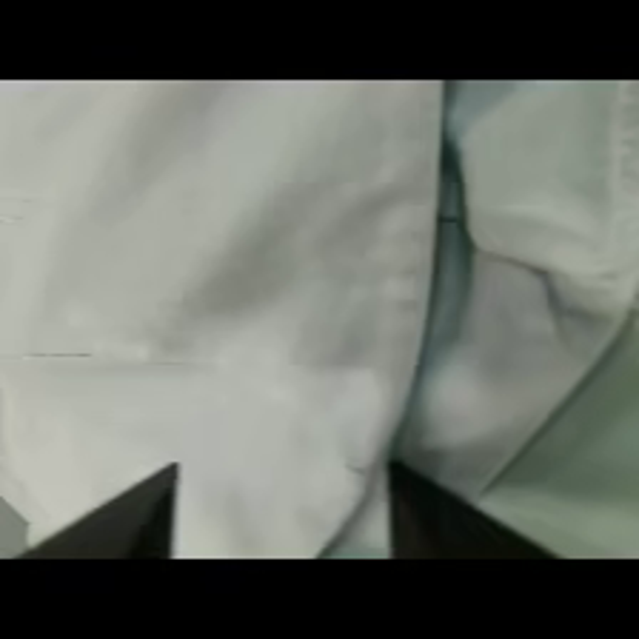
[request] Between the spot at pixel <238, 526> and the spot at pixel <49, 181>, what's the distance? (Unit: mm)
[reply] 136 millimeters
[request] Work out how far the spot at pixel <609, 318> is from the camera's viewpoint. (Unit: mm)
[reply] 123 millimeters
[request] What's the camera's distance to the spot at pixel <238, 526>? (Unit: mm)
[reply] 226 millimeters
[request] Which is nearest the camera out of the spot at pixel <517, 326> and the spot at pixel <243, 526>?
[reply] the spot at pixel <517, 326>
[request] What's the depth of the spot at pixel <206, 124> in this frame? (Unit: mm)
[reply] 172 millimeters
